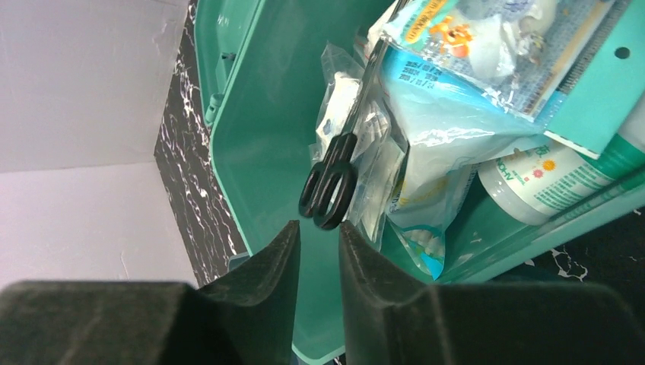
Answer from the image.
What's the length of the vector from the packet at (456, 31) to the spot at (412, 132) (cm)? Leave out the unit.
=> 4.5
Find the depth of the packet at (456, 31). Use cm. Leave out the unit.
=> 13.1
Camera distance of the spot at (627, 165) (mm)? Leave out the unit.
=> 124
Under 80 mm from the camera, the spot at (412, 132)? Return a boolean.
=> false
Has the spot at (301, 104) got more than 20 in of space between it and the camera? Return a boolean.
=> false
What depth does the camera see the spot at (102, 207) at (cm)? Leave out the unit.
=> 67.4
